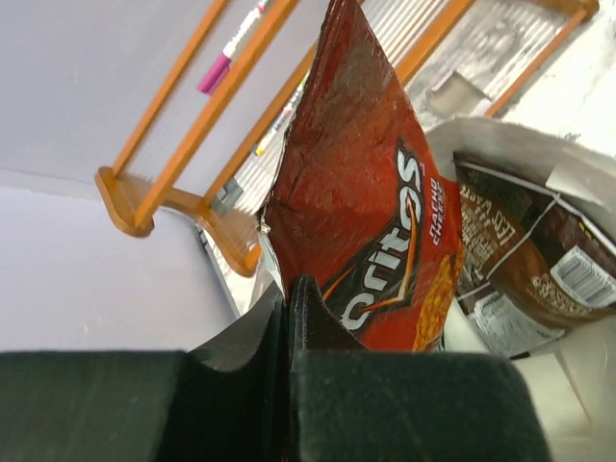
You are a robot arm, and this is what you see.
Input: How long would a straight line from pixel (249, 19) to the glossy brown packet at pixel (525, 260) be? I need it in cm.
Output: 30.8 cm.
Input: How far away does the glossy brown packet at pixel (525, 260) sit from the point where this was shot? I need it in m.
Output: 0.307 m.
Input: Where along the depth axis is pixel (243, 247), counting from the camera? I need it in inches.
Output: 19.4 in.
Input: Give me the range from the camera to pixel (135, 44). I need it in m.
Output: 0.488 m.
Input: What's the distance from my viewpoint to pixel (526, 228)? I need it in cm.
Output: 29.7 cm.
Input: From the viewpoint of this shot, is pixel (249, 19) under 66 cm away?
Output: Yes.
